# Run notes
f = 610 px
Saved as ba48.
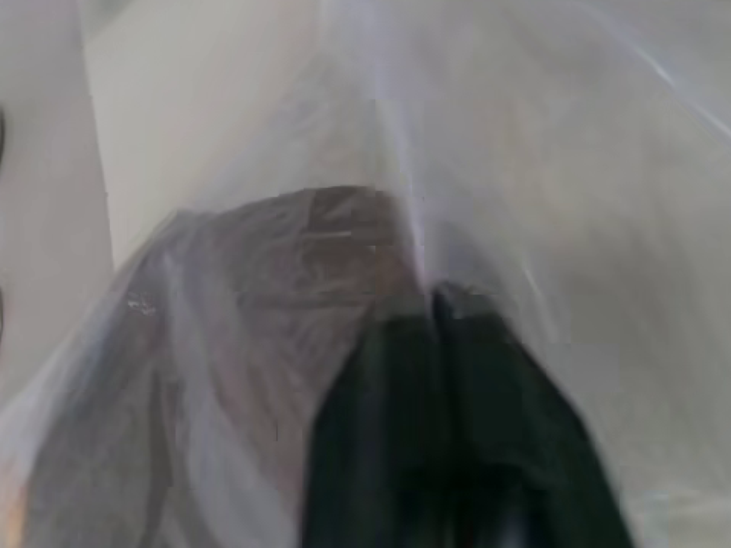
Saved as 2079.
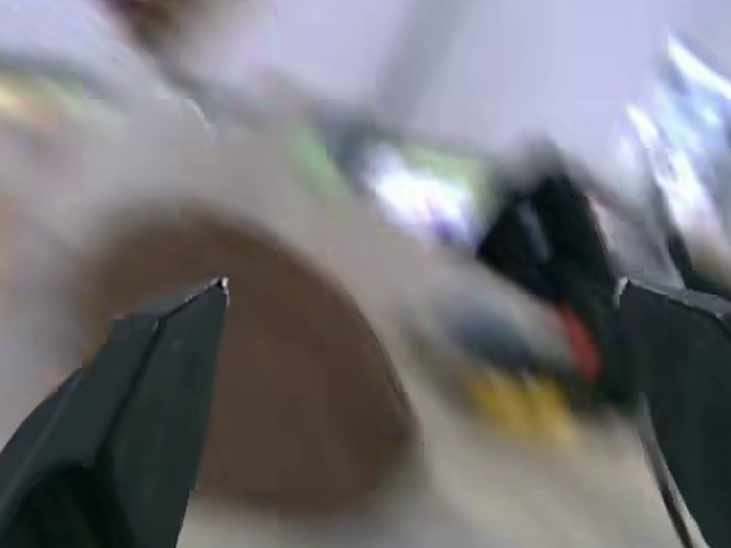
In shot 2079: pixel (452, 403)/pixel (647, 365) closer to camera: pixel (647, 365)
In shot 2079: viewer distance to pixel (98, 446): 61 mm
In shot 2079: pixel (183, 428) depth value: 83 mm
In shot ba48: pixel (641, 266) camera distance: 113 mm
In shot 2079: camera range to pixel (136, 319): 79 mm
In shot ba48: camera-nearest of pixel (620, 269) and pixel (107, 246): pixel (620, 269)
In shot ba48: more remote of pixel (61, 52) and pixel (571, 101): pixel (61, 52)
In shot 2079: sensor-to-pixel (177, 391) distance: 81 mm
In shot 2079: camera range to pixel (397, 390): 442 mm
